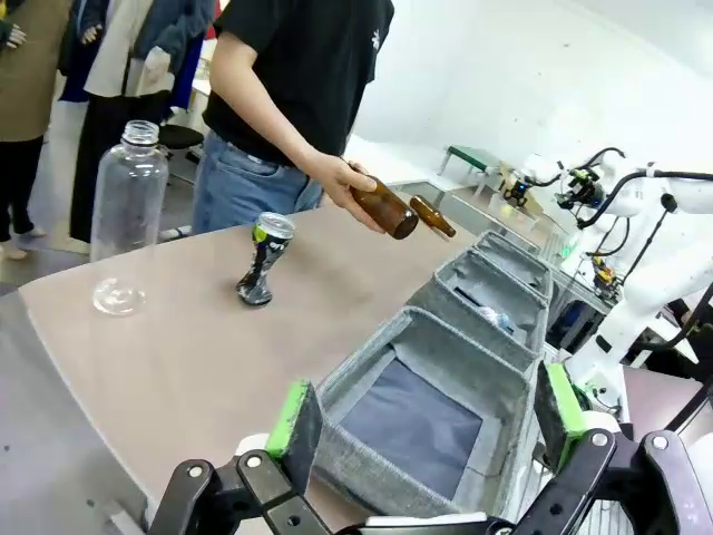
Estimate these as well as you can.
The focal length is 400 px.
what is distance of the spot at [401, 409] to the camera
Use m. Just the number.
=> 0.505
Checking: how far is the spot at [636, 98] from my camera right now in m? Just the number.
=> 2.631
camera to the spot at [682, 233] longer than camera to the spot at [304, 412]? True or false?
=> True.
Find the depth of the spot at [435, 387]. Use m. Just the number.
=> 0.568
